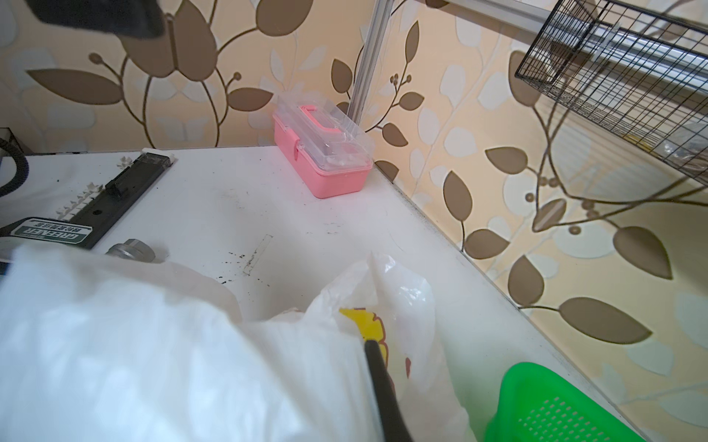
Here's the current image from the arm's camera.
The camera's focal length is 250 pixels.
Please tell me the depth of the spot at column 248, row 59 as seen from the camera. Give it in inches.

22.8 inches from the camera.

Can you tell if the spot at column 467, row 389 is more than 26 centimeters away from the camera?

yes

